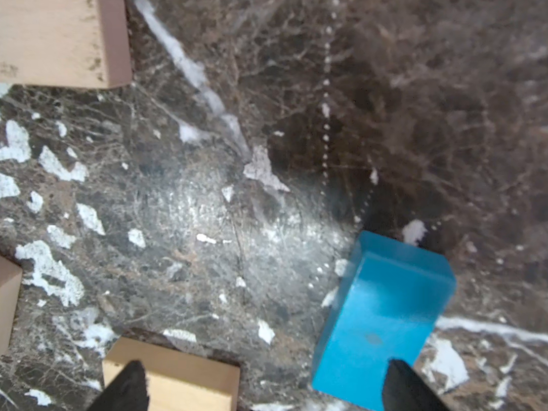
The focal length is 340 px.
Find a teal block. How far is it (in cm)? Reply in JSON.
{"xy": [396, 288], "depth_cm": 10.7}
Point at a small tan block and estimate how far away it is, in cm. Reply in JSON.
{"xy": [191, 385], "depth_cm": 14.4}
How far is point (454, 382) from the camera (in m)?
0.134
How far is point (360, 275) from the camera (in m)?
0.108
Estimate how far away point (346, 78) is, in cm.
10.3
